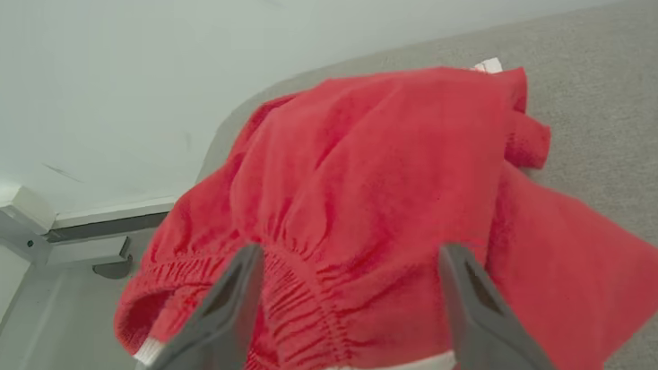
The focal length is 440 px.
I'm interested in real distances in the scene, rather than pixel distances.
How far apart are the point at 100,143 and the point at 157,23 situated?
0.773 ft

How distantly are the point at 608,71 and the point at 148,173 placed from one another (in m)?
0.647

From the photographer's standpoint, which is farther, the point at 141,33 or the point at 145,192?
the point at 145,192

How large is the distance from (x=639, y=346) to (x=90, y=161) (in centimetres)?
75.3

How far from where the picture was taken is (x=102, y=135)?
0.670m

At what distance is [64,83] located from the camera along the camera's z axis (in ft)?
2.004

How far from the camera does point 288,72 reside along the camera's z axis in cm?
57.7

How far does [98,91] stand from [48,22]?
9.8 centimetres

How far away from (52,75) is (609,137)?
64.6 cm

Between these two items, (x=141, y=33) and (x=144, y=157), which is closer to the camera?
(x=141, y=33)

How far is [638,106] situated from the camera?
262mm

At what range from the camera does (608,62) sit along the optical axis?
0.998 feet

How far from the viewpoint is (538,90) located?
303mm

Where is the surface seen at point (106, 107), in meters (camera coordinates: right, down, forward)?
(-0.311, -0.106, 0.636)

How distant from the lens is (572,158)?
0.814 feet

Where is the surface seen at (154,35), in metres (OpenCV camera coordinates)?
(-0.210, -0.179, 0.559)

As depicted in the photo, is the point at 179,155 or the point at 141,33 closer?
the point at 141,33

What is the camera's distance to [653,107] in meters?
0.258

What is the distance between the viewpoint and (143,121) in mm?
649

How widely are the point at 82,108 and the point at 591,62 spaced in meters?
0.625

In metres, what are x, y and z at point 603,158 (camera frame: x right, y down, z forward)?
(0.156, -0.015, 0.241)
